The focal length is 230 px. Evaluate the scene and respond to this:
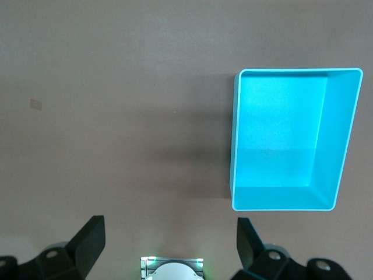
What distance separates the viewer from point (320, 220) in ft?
2.138

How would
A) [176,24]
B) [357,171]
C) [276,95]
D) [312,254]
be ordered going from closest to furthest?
[176,24]
[276,95]
[357,171]
[312,254]

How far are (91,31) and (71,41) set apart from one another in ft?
0.176

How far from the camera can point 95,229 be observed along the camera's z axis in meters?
0.136

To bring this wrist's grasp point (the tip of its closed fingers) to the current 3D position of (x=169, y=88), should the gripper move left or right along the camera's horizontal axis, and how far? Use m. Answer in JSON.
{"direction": "left", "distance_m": 0.034}

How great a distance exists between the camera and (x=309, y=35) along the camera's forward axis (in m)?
0.505

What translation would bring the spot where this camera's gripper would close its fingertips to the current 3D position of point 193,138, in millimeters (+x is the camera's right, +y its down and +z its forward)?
(24, -67, 421)

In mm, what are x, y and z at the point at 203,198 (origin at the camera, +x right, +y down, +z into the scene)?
(44, 161, 637)

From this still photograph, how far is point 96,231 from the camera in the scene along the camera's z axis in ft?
0.447

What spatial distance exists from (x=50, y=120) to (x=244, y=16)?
0.536 meters

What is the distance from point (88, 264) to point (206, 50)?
0.492m

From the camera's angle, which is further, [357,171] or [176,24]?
[357,171]

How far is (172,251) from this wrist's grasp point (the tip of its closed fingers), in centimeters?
60.4

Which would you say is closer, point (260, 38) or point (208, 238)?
point (260, 38)

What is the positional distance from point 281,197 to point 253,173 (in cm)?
9.0

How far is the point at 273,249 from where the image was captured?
0.110 meters

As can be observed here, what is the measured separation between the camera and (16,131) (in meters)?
0.590

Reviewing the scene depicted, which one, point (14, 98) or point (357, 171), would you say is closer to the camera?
point (14, 98)

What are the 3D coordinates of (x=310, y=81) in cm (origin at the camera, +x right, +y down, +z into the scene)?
(29.3, -14.1, 53.5)

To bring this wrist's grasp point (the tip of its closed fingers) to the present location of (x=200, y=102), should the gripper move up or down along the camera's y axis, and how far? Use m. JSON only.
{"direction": "up", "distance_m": 0.155}

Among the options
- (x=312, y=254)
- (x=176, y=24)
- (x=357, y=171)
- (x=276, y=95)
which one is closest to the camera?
(x=176, y=24)

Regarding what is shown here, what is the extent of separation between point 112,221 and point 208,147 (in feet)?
1.197

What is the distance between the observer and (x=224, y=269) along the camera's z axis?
0.713 m

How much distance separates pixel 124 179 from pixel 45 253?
0.531 m

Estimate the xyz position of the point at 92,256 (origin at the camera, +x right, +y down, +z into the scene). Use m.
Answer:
(-0.056, 0.068, 0.131)

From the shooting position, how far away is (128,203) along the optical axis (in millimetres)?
649

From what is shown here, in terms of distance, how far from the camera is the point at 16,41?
52.4 cm
